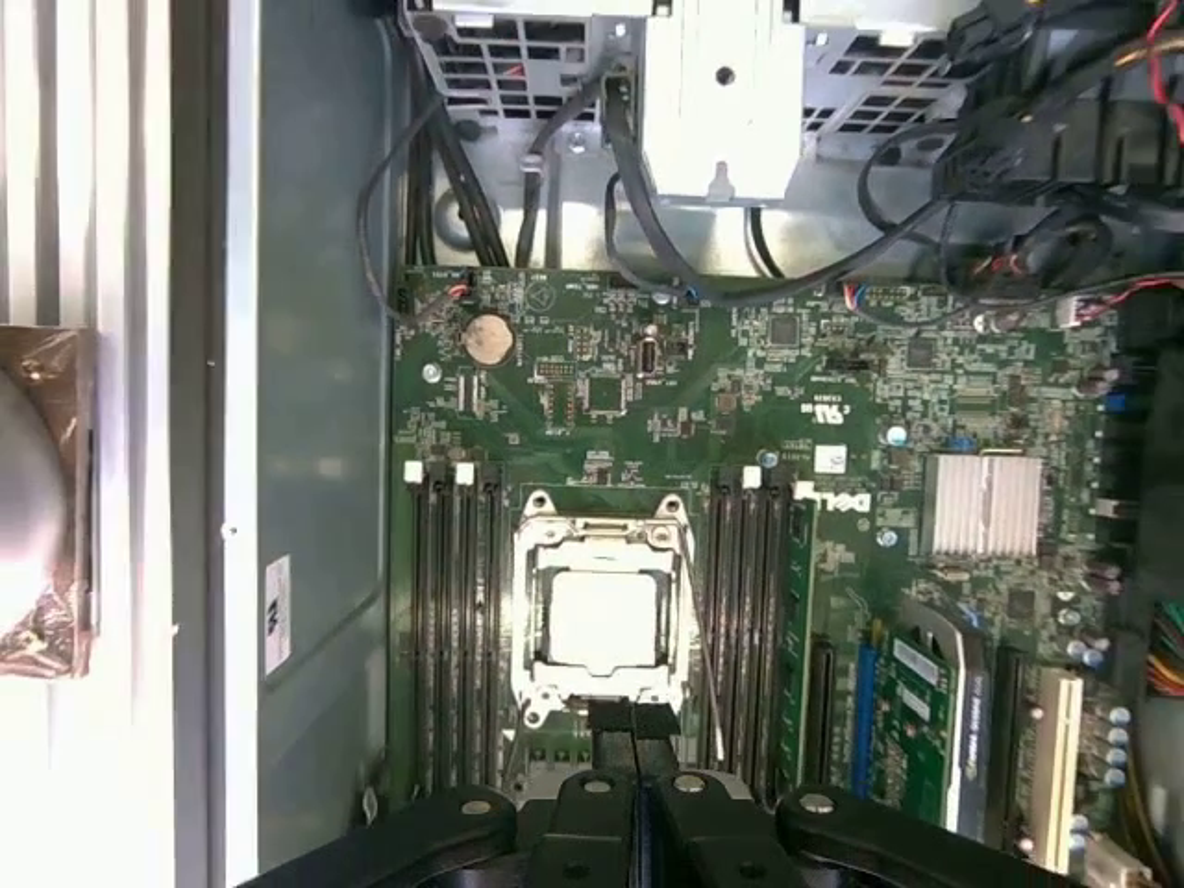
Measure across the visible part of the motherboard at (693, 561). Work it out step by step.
True size: about 31.3 cm
Edge pixels: (393, 540), (1113, 592)
Size in the image = sqrt((1113 - 393)^2 + (592 - 540)^2) = 722 px
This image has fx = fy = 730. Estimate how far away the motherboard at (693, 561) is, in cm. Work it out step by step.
Depth = focal length * true size / size in the image = 730 * 31.3 / 722 = 31.6 cm
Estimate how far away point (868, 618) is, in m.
0.318
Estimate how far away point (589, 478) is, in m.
0.312
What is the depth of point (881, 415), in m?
0.312
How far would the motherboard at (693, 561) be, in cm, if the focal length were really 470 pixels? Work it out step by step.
Depth = focal length * true size / size in the image = 470 * 31.3 / 722 = 20.4 cm
